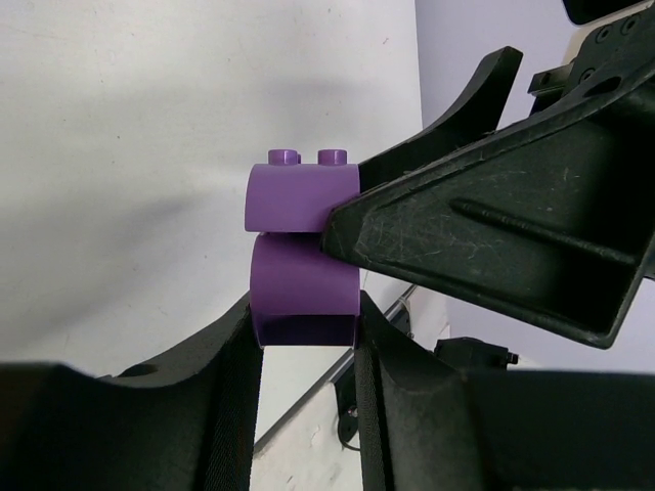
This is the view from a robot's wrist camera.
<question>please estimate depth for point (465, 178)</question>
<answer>About 0.107 m</answer>
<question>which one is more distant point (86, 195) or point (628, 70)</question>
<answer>Point (86, 195)</answer>
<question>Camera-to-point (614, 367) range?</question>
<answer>About 0.613 m</answer>
